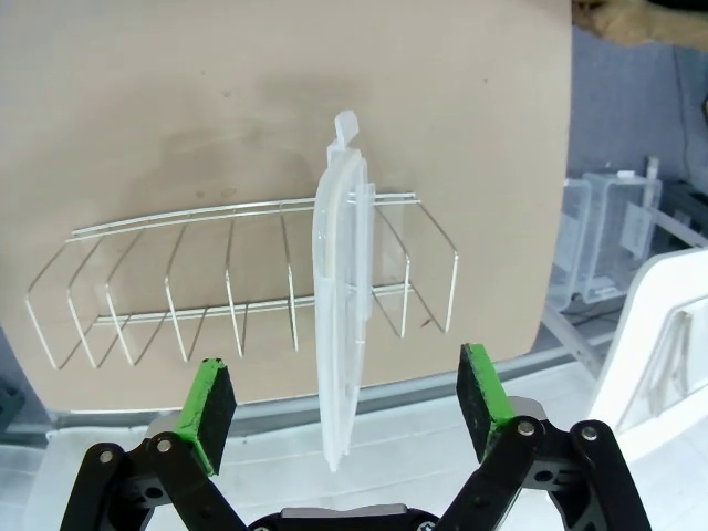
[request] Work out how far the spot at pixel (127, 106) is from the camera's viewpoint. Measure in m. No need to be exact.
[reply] 0.26
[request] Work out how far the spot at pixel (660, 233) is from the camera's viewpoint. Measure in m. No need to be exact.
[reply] 1.39
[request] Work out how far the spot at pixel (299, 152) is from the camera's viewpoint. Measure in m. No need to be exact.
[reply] 0.30
